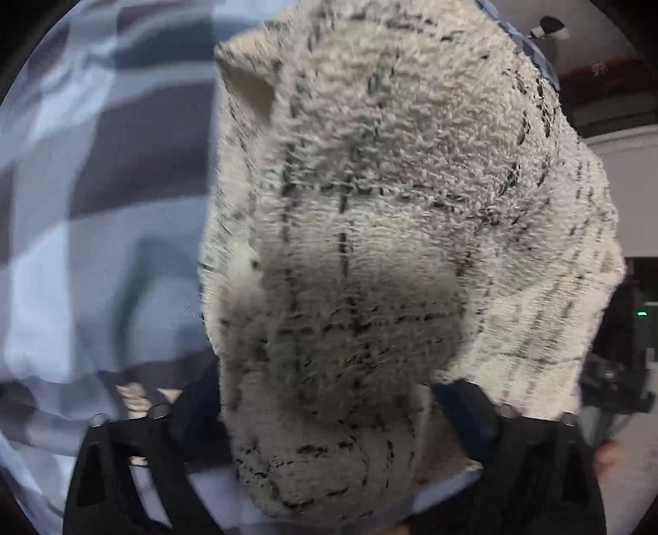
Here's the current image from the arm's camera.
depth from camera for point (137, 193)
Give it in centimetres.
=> Estimated at 8.9 centimetres.
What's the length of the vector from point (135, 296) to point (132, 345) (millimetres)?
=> Just about 24 millimetres.
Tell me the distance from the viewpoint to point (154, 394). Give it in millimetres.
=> 94 millimetres or so.
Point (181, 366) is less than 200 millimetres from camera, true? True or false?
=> true
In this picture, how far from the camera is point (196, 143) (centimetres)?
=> The depth is 10.0 centimetres.
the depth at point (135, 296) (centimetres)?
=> Somewhere near 9.0 centimetres.
